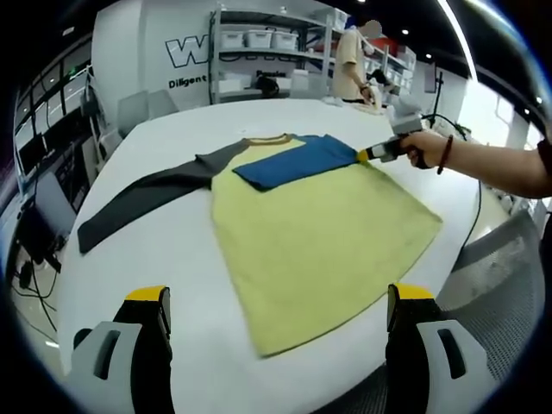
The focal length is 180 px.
[request] Measure the straight-line distance from the spot at 217,90 to the white table at pixel 173,259. Answer in mm.
[reply] 2038 millimetres
[request] Where along the depth axis is the spot at 204,291, counting from the camera? Answer in mm.
[reply] 164 millimetres
[request] Find the distance between the white table at pixel 173,259 and the camera. Answer in mm.
[reply] 187 millimetres
[request] How far is the spot at 379,127 from where the picture was taken? Answer in mm.
[reply] 735 millimetres
[request] From the camera, how far is the spot at 320,103? Answer in mm.
[reply] 1031 millimetres
[request] What distance is the spot at 310,78 from the camera at? Answer in mm.
[reply] 2038 millimetres
